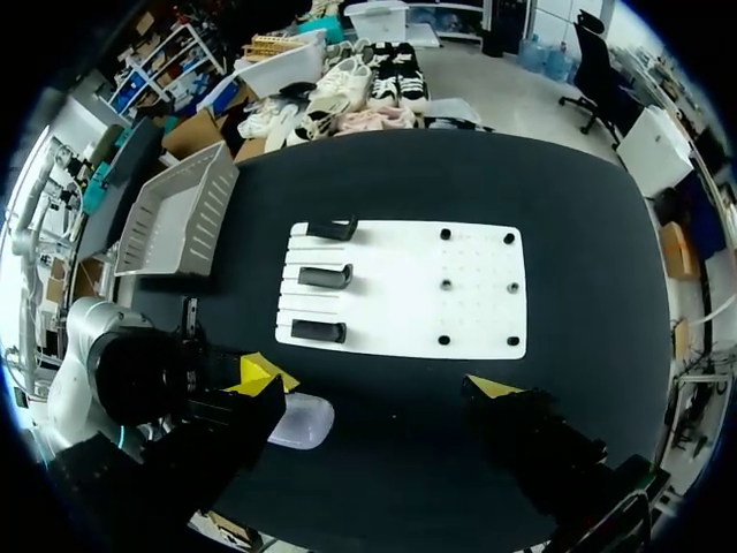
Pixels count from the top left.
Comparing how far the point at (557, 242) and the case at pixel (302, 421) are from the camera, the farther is the point at (557, 242).
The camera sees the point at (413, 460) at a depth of 9.1 in.
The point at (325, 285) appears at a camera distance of 10.4 in.
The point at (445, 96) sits 50.8 in from the camera.
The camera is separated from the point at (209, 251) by 13.0 in.
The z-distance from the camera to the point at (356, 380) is 10.4 in.
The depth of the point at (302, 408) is 4.5 in.
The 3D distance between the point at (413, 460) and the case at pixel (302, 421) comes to 7.7 in.
